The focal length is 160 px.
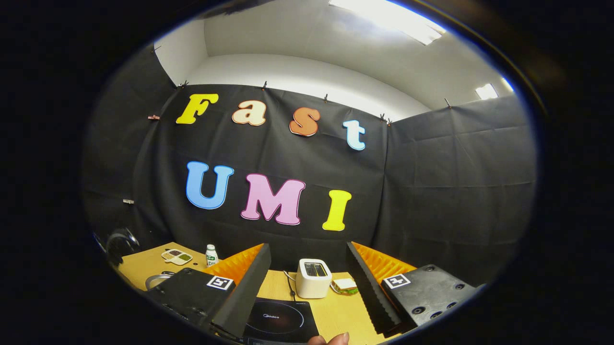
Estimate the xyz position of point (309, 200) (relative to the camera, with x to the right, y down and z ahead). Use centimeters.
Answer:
(0.9, 18.1, 99.0)

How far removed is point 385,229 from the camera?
0.957 meters

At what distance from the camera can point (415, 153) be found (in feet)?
3.020

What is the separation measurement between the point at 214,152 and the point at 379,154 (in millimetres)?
1261

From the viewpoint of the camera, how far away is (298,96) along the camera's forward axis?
1167mm

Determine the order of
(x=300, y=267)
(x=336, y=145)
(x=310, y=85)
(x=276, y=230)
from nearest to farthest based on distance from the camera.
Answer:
(x=300, y=267) → (x=276, y=230) → (x=336, y=145) → (x=310, y=85)

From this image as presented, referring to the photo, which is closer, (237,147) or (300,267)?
(300,267)

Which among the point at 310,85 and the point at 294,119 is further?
the point at 310,85

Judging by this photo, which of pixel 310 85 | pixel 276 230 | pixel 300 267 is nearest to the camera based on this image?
pixel 300 267

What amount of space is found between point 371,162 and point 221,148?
1.118 meters

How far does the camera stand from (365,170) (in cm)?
111.1

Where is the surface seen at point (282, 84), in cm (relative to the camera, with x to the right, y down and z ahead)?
(-26.3, -107.1, 131.7)

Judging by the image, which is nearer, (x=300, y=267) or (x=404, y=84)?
(x=300, y=267)

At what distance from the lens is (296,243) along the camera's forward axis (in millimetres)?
910

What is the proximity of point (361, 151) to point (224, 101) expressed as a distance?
118.1 cm

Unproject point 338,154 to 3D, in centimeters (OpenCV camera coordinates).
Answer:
(22.3, -17.7, 109.4)

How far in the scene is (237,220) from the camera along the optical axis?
34.22 inches

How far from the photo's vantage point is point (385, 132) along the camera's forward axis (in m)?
1.226

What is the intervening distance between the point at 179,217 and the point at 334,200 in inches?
42.95

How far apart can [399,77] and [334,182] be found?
2.358m

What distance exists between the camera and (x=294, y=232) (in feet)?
3.035

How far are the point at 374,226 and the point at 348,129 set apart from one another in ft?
2.928

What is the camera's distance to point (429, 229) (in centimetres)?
65.8
